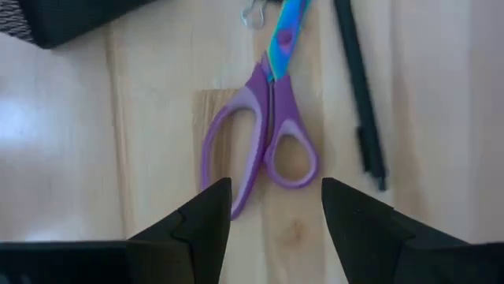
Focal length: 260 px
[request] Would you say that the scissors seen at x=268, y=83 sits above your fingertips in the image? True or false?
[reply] True
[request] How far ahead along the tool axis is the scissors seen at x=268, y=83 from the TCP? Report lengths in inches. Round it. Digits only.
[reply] 3
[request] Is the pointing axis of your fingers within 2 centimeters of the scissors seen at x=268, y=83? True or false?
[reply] False
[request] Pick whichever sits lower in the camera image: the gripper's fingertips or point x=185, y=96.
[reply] The gripper's fingertips
